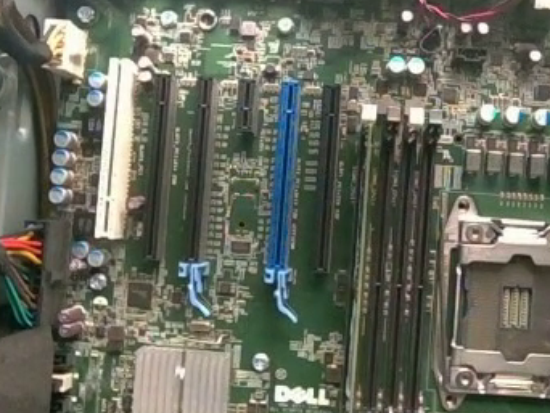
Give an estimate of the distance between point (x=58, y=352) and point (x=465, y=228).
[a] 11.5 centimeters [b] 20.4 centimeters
[b]
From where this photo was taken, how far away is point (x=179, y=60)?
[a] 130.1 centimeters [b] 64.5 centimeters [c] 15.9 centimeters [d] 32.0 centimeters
[d]
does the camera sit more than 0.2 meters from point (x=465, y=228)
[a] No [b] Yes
[b]
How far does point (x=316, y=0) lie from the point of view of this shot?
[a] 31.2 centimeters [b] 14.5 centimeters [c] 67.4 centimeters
[a]
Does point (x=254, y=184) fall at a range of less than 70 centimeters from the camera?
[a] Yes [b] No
[a]
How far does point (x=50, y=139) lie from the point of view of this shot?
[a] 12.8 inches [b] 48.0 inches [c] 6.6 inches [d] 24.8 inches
[a]
